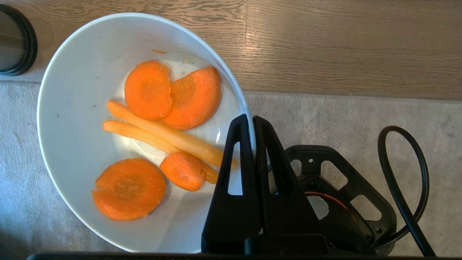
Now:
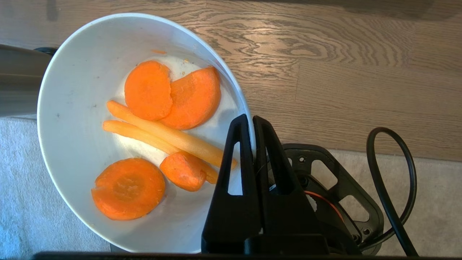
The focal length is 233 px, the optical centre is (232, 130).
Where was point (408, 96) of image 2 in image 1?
[360, 32]
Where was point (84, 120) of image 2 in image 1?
moved
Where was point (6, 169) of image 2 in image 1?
out of view
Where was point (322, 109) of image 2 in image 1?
[273, 51]
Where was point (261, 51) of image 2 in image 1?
out of view
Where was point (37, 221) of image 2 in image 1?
[2, 185]
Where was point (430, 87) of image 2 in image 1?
[382, 20]
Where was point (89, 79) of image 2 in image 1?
moved
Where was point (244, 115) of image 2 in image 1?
on the gripper
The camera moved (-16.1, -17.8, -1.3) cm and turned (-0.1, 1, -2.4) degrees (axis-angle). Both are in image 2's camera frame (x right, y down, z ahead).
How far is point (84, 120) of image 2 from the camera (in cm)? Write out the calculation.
In image 1: it moved, so can't triangulate
Depth ≈ 14.6 cm
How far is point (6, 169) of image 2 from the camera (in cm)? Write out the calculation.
In image 1: out of view, so can't triangulate
Depth ≈ 85.7 cm
